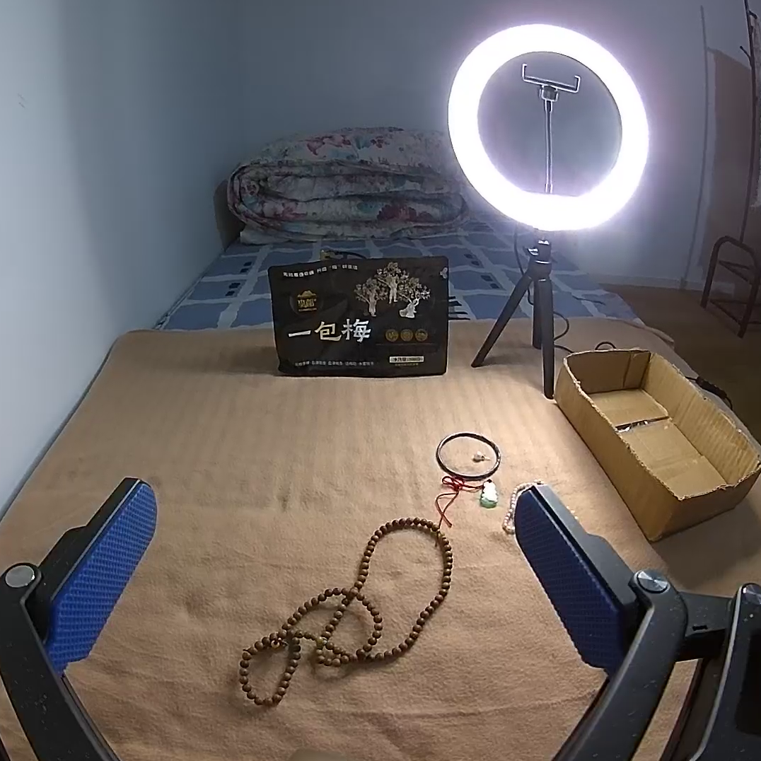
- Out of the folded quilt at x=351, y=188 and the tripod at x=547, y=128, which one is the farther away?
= folded quilt
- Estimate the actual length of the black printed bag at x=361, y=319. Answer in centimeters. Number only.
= 23.7
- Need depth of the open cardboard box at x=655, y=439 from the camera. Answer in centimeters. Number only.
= 42.0
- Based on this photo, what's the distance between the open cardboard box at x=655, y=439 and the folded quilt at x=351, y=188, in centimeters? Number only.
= 102.8
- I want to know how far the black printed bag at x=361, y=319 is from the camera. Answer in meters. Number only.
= 0.580
